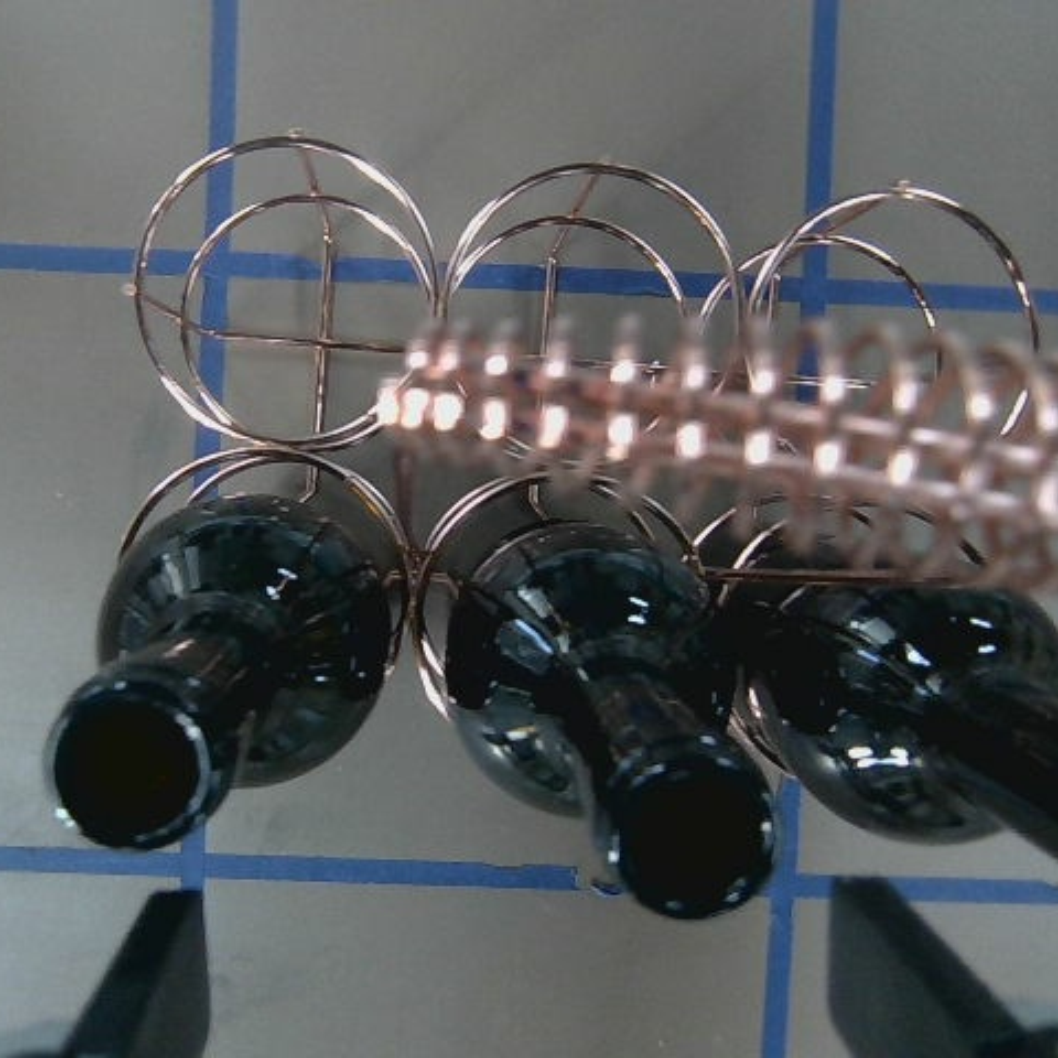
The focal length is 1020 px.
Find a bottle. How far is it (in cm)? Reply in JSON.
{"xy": [245, 611], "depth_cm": 20.2}
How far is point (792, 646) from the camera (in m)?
0.26
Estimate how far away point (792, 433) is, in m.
0.11
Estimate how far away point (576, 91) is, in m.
0.40
